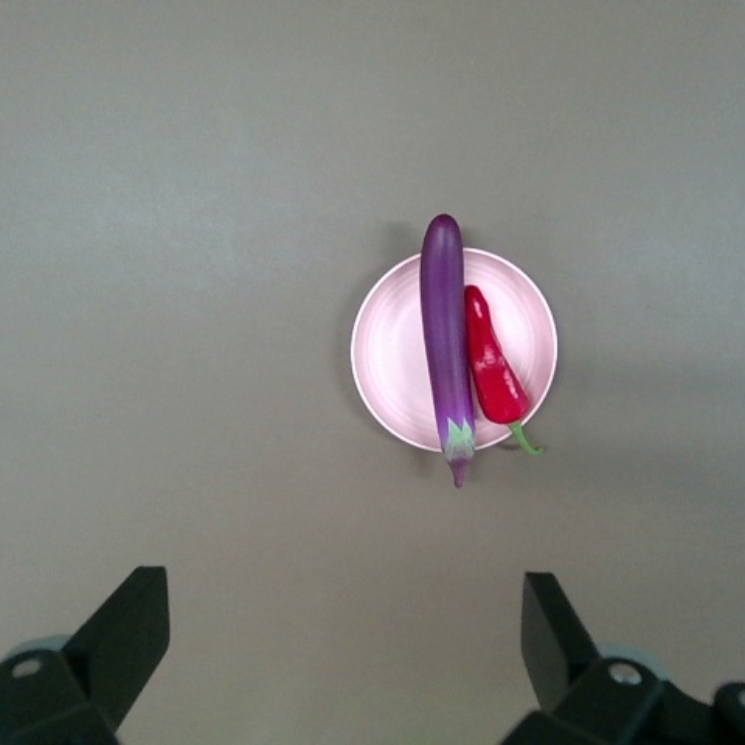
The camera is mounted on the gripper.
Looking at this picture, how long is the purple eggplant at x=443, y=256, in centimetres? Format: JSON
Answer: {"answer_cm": 25.0}
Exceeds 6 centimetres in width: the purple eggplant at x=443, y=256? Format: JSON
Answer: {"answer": false}
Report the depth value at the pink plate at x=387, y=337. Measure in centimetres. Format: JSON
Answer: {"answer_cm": 58.8}
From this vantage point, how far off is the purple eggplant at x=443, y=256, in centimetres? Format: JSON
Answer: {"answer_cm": 52.6}
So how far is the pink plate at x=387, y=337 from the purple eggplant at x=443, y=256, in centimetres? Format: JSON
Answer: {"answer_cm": 10.3}
